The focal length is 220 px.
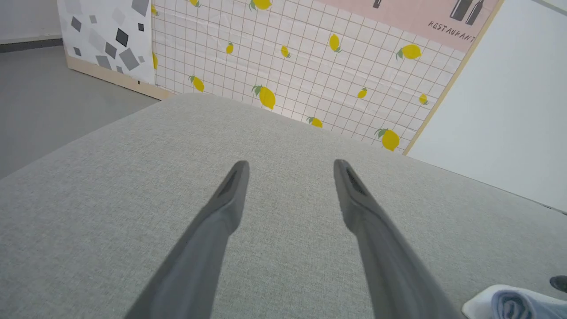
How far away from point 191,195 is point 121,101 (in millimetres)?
1122

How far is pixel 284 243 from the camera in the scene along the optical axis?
0.718 ft

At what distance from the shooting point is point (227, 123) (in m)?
0.39

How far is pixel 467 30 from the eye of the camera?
28.70 inches

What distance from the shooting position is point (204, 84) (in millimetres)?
1039

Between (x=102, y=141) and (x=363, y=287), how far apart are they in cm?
36.6

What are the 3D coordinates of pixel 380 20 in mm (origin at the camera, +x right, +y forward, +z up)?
(352, 766, 476)

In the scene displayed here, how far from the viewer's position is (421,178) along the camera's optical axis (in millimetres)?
397

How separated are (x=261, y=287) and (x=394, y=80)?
90.8 centimetres

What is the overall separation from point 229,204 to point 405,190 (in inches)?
13.50

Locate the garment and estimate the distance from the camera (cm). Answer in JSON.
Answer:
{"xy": [513, 305], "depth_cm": 19.8}

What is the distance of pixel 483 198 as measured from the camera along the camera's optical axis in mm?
399

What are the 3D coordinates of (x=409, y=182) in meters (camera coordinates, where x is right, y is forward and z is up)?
(0.217, 0.368, -0.052)

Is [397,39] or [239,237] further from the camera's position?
[397,39]

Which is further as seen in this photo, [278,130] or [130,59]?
[130,59]

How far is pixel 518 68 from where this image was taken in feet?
2.92

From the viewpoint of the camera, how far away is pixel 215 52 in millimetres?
946

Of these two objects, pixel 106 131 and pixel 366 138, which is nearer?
pixel 106 131
